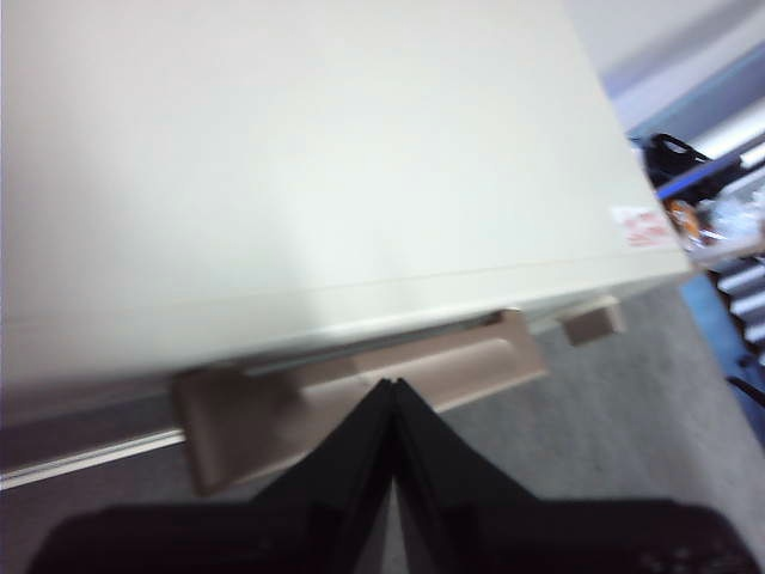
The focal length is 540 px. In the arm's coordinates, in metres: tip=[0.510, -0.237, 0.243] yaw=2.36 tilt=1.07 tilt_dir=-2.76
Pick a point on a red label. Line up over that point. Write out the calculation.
Red label: at (641, 227)
Going straight down, the gripper lands at: (361, 435)
Error right in the image ≈ 0.156 m
Error up in the image ≈ 0.132 m
Image right, in the arm's axes = (cos(yaw), sin(yaw)) = (cos(2.36), sin(2.36)) = (-0.710, 0.704)
Image up, in the arm's axes = (-sin(yaw), cos(yaw)) = (-0.704, -0.710)
Move = error right × image right + error up × image up = 0.156 × (-0.710, 0.704) + 0.132 × (-0.704, -0.710) = (-0.204, 0.016) m
Goal = tip + move = (0.510, -0.237) + (-0.204, 0.016) = (0.306, -0.221) m
Distance to move = √((-0.204)² + 0.016²) = 0.205 m
Lined up before moving (within 0.02 m)? 0.205 ≥ 0.02, so no
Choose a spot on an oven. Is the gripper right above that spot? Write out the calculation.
Oven: at (298, 168)
Going straight down, the gripper lands at: (361, 435)
Error right in the image ≈ -0.027 m
Error up in the image ≈ 0.072 m
Image right, in the arm's axes = (cos(yaw), sin(yaw)) = (cos(2.36), sin(2.36)) = (-0.710, 0.704)
Image up, in the arm's axes = (-sin(yaw), cos(yaw)) = (-0.704, -0.710)
Move = error right × image right + error up × image up = -0.027 × (-0.710, 0.704) + 0.072 × (-0.704, -0.710) = (-0.032, -0.070) m
Goal = tip + move = (0.510, -0.237) + (-0.032, -0.070) = (0.478, -0.307) m
Distance to move = √((-0.032)² + (-0.070)²) = 0.077 m
Lined up (within 0.02 m)? 0.077 ≥ 0.02, so no
